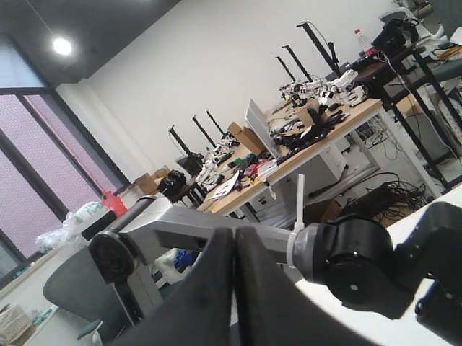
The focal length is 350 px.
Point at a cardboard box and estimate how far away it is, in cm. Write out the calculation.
Location: (246, 136)
Edge pixels: (232, 123), (261, 151)
Size in the image = √((261 − 232)² + (151 − 123)²) = 40 px
Real size ≈ 27.4 cm
Distance = focal length × real size ÷ size in the image = 350 × 27.4 ÷ 40 = 239.8 cm
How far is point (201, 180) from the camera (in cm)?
273.4
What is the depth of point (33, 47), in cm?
473.0
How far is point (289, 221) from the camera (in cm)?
319.7
